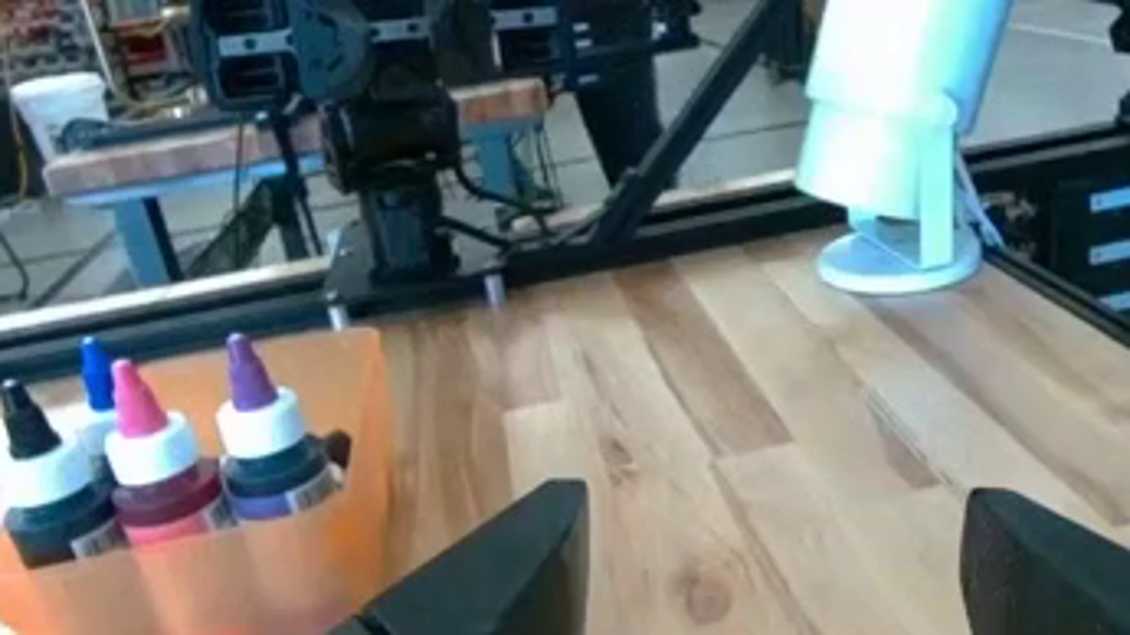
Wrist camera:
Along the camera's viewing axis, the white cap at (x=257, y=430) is 36.1cm out.
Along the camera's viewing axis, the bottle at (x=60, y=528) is 35.1cm out.
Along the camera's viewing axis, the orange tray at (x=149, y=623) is 36.0cm out.
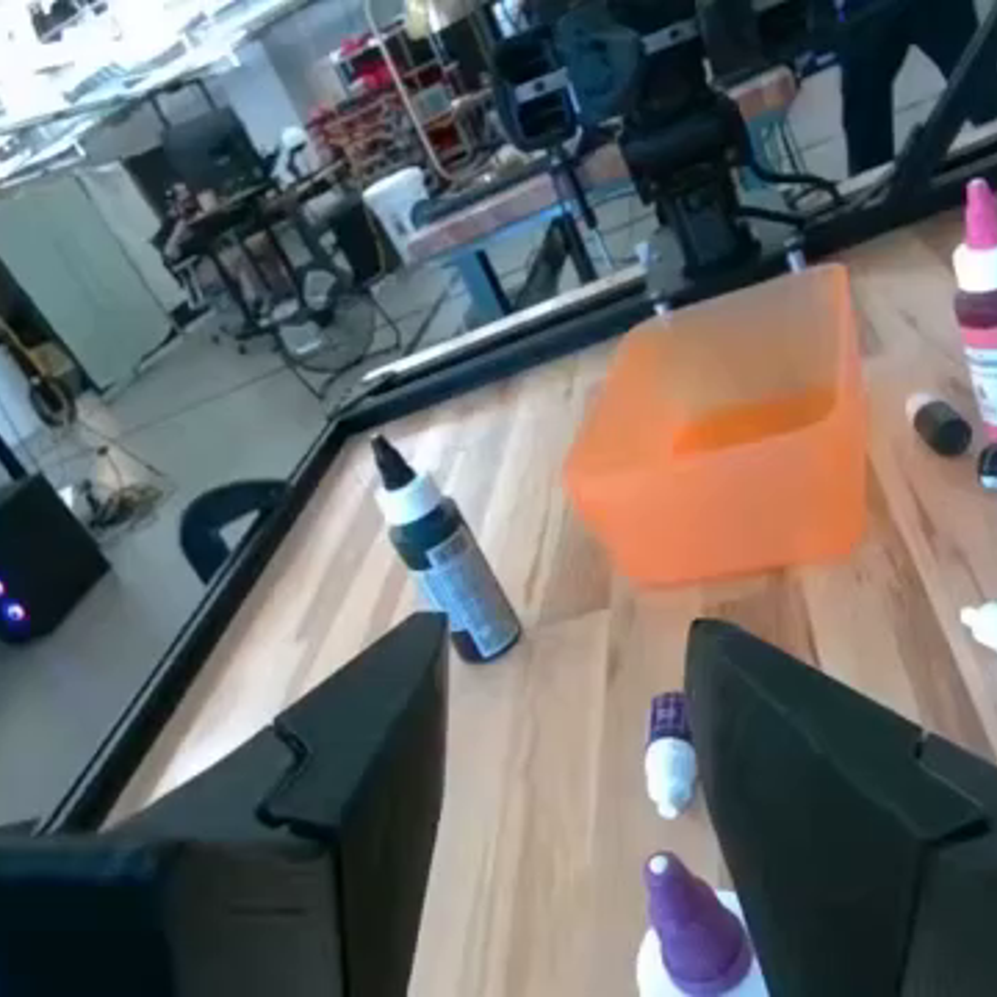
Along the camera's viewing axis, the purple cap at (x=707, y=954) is 14.2cm out.
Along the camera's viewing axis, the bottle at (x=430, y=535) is 40.6cm out.
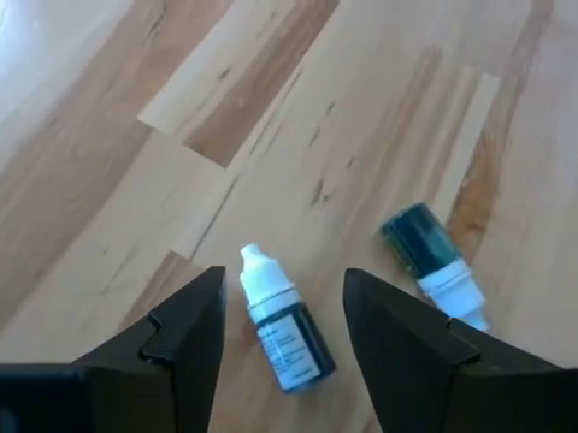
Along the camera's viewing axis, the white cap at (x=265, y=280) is 12.6cm out.
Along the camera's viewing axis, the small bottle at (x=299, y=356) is 11.9cm out.
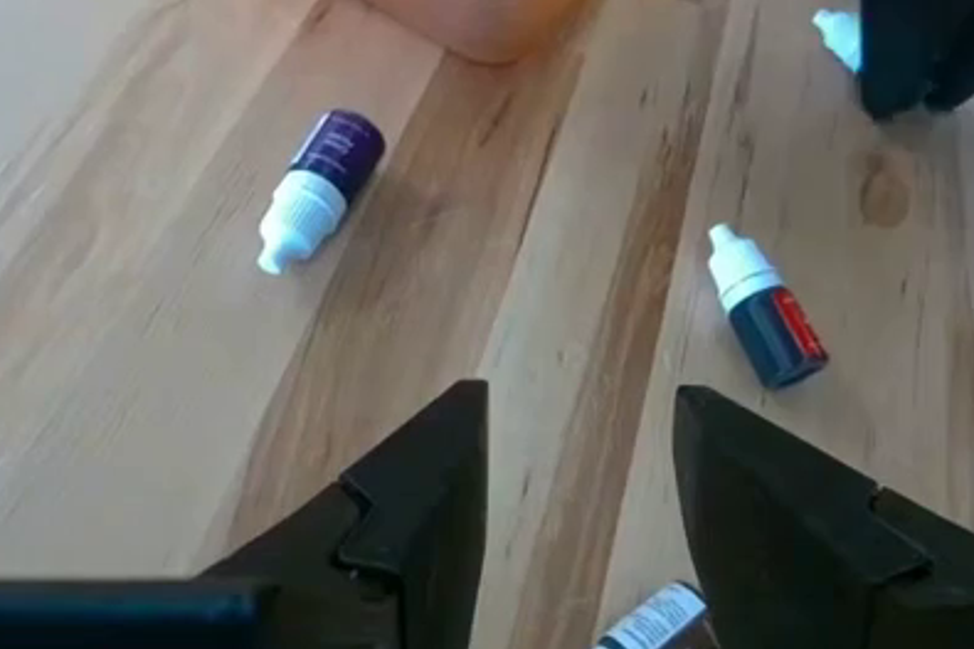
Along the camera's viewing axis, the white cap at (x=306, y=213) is 20.0cm out.
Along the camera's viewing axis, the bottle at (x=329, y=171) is 20.6cm out.
